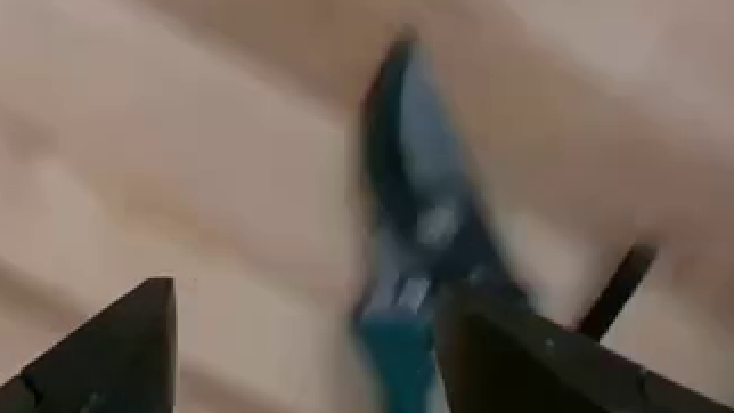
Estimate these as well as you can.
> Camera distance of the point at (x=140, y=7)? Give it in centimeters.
Around 18.7 centimeters.
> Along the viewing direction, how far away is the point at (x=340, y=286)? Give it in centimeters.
Around 21.8 centimeters.
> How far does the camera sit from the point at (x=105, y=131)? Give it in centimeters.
Around 19.7 centimeters.
